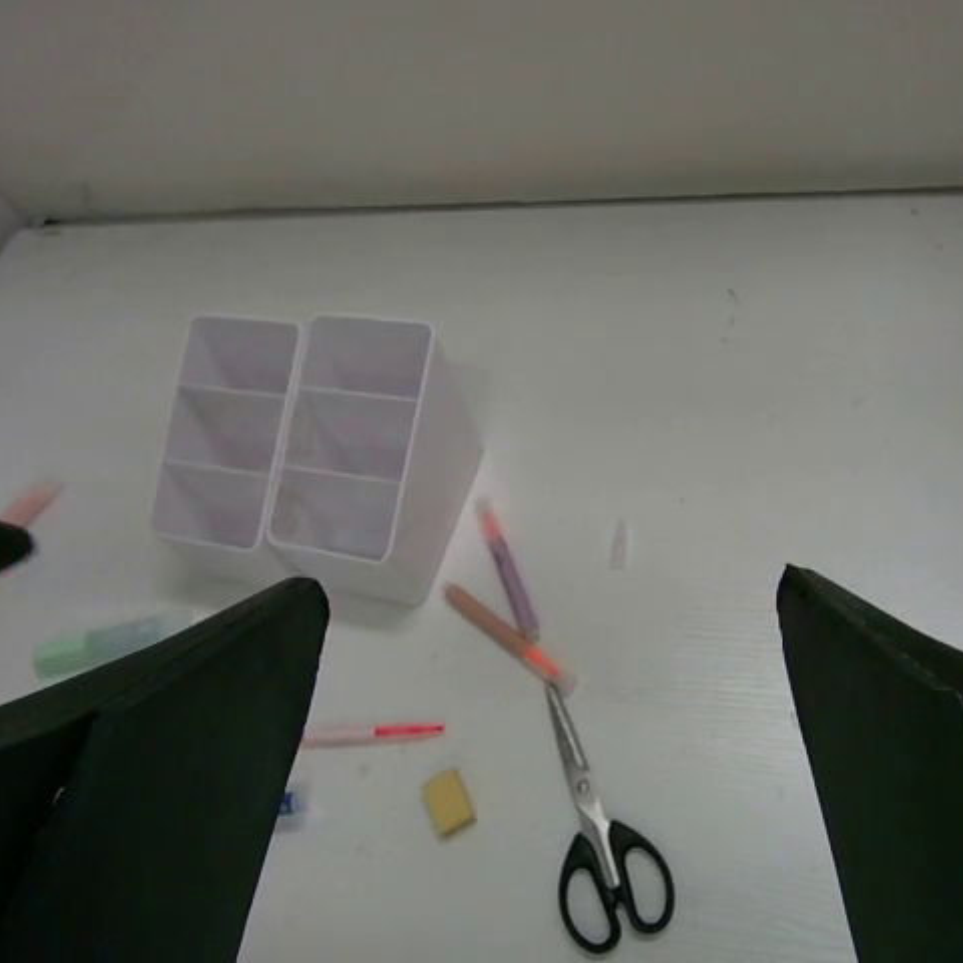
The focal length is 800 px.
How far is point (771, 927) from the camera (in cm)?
41.6
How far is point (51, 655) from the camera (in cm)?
57.4
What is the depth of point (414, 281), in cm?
74.0
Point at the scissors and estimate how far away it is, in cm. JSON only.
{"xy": [598, 851], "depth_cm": 44.6}
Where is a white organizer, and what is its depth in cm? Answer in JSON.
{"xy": [322, 462], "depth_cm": 56.8}
